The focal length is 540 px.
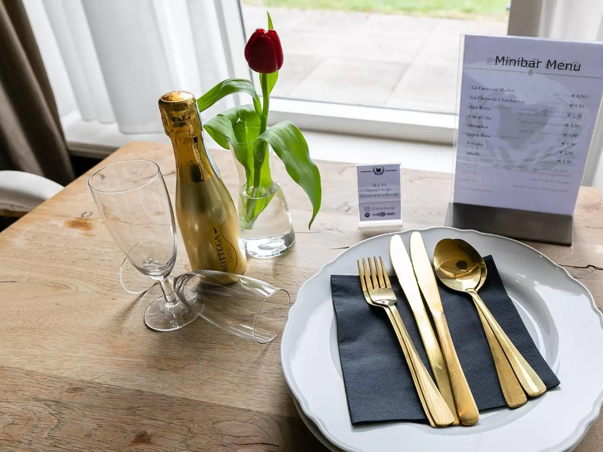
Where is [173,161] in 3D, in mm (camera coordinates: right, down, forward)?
(-241, -122, 1017)

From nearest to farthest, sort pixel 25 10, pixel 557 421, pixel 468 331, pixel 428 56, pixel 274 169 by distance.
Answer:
pixel 557 421 → pixel 468 331 → pixel 274 169 → pixel 25 10 → pixel 428 56

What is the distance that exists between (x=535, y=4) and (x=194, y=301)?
82 centimetres

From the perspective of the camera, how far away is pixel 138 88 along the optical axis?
131cm

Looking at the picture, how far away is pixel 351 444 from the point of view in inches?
19.3

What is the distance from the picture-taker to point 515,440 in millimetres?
483

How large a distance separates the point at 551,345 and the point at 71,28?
1.29 metres

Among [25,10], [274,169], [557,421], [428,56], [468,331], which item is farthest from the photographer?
[428,56]

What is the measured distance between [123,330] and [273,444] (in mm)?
264

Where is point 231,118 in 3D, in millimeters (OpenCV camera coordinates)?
(-88, -134, 673)

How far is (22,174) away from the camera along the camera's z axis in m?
1.07

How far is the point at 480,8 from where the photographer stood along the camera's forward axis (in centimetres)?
149

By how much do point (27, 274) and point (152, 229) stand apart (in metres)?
0.29

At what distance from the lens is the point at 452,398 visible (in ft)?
1.72

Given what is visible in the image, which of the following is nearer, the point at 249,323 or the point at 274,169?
the point at 249,323

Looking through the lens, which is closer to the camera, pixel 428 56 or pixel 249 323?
pixel 249 323

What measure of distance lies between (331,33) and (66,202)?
107 centimetres

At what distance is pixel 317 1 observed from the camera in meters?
1.68

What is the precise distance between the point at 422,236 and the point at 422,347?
0.63ft

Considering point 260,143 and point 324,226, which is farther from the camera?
point 324,226

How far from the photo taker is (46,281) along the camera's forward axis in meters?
0.78

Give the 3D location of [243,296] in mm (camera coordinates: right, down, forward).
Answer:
(-68, 83, 632)

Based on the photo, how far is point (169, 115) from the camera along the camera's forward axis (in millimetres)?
591
